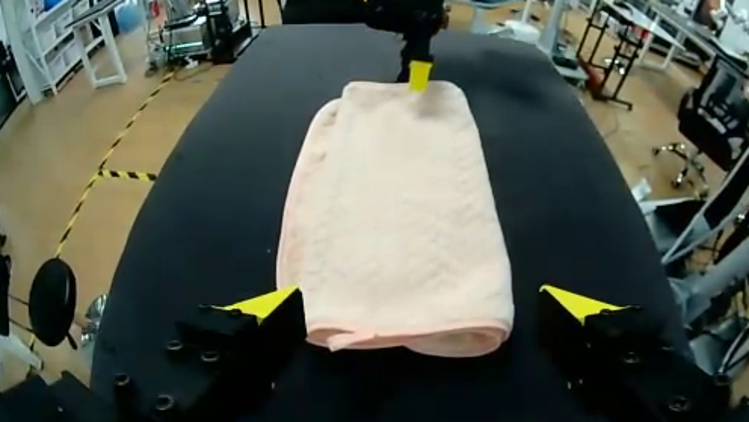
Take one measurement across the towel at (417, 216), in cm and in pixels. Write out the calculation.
Physical size ≈ 21.5 cm
Opposite edges: (278, 250), (493, 199)
Size in the image = √((493 − 278)² + (250 − 199)²) = 221 px
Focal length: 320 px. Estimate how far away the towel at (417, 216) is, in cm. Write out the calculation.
Depth = focal length × physical size / size in the image = 320 × 21.5 / 221 = 31.1 cm
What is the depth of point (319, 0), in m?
1.60
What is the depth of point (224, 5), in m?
1.71
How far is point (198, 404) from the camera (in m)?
0.04
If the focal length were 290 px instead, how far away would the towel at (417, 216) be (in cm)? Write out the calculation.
Depth = focal length × physical size / size in the image = 290 × 21.5 / 221 = 28.2 cm
